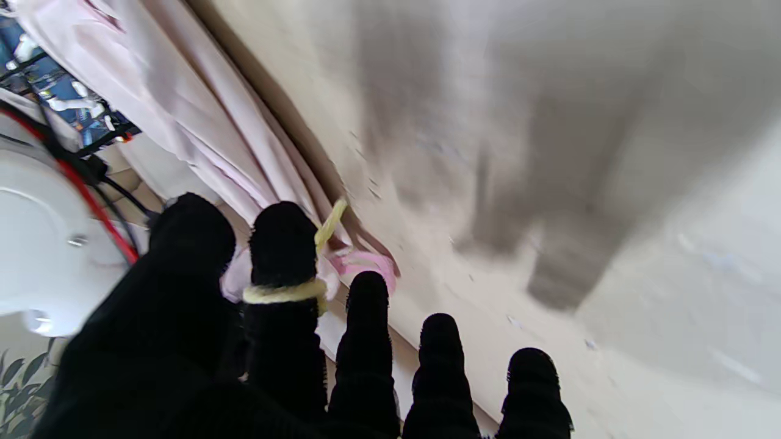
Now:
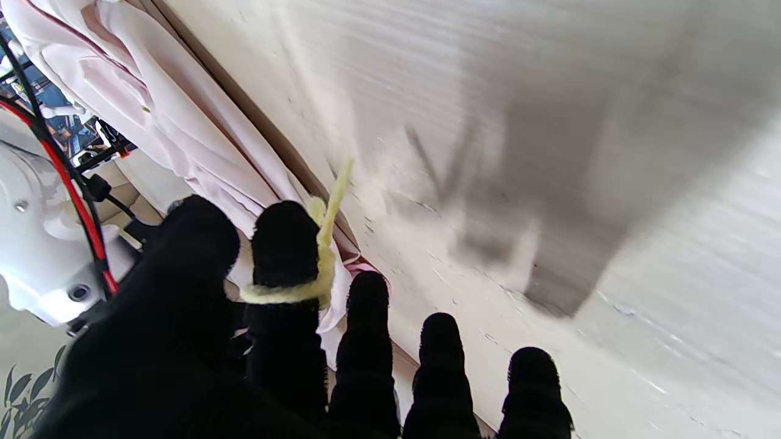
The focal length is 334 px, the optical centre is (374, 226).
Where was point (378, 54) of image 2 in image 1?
out of view
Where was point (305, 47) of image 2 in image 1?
out of view
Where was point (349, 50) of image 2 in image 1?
out of view
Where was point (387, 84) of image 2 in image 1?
out of view
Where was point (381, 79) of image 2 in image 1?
out of view
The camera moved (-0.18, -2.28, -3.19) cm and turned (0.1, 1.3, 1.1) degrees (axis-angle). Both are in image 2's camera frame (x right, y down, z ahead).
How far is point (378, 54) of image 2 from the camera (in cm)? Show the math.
Match in image 1: out of view, so can't triangulate
Estimated depth ≈ 12.0 cm
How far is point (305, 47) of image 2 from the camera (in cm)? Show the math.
Match in image 1: out of view, so can't triangulate
Estimated depth ≈ 15.0 cm
